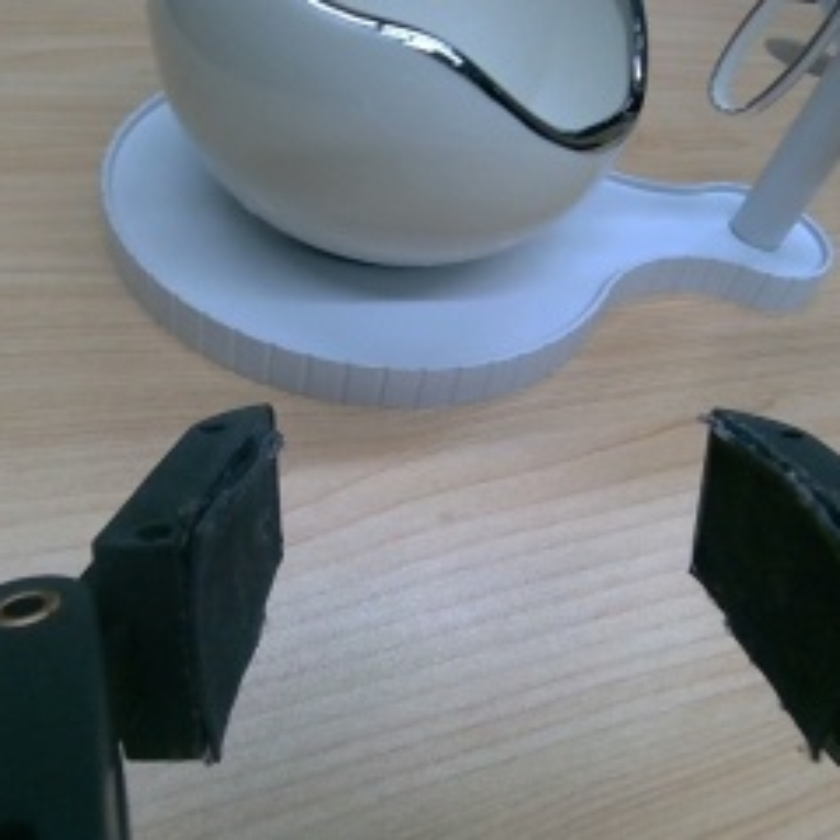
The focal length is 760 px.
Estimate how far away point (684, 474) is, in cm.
21.6
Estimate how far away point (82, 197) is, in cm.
24.3
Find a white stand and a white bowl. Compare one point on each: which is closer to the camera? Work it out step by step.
White stand: pixel (348, 330), depth ≈ 20.7 cm
White bowl: pixel (407, 127), depth ≈ 16.3 cm
Comparison: 16.3 < 20.7
Closer: white bowl
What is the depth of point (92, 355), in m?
0.20
